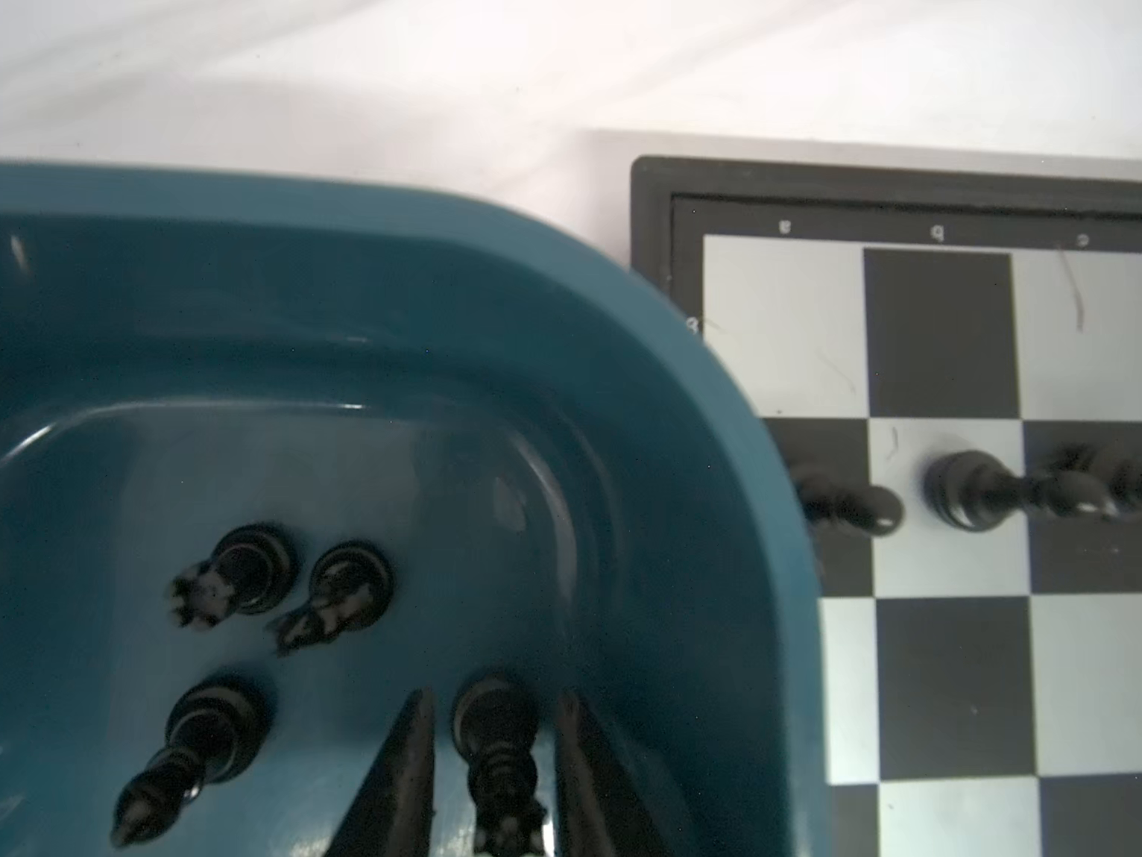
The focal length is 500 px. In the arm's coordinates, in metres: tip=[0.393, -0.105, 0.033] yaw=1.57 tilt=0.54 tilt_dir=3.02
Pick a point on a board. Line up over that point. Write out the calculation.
Board: pixel (1090, 681)
Spot straight below the gripper: (487, 694)
Gap right in the picture ~ 0.130 m
Gap up in the picture ~ 0.002 m
Picture right, in the arm's axes = (cos(yaw), sin(yaw)) = (cos(1.57), sin(1.57)) = (0.001, 1.000)
Picture up, in the arm's axes = (-sin(yaw), cos(yaw)) = (-1.000, 0.001)
Move = gap right * picture right + gap up * picture up = 0.130 * (0.001, 1.000) + 0.002 * (-1.000, 0.001) = (-0.002, 0.130) m
New position = tip + move = (0.393, -0.105) + (-0.002, 0.130) = (0.391, 0.025) m
Length of the move = sqrt((-0.002)**2 + 0.130**2) = 0.130 m
Lined up to begin with (within 0.02 m)? 0.130 >= 0.02, so no
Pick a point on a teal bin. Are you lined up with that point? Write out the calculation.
Teal bin: pixel (331, 232)
Spot straight below the gripper: (487, 694)
Gap right in the picture ~ -0.021 m
Gap up in the picture ~ 0.069 m
Picture right, in the arm's axes = (cos(yaw), sin(yaw)) = (cos(1.57), sin(1.57)) = (0.001, 1.000)
Picture up, in the arm's axes = (-sin(yaw), cos(yaw)) = (-1.000, 0.001)
Move = gap right * picture right + gap up * picture up = -0.021 * (0.001, 1.000) + 0.069 * (-1.000, 0.001) = (-0.069, -0.021) m
New position = tip + move = (0.393, -0.105) + (-0.069, -0.021) = (0.324, -0.126) m
Length of the move = sqrt((-0.069)**2 + (-0.021)**2) = 0.072 m
Lined up (within 0.02 m)? 0.072 >= 0.02, so no
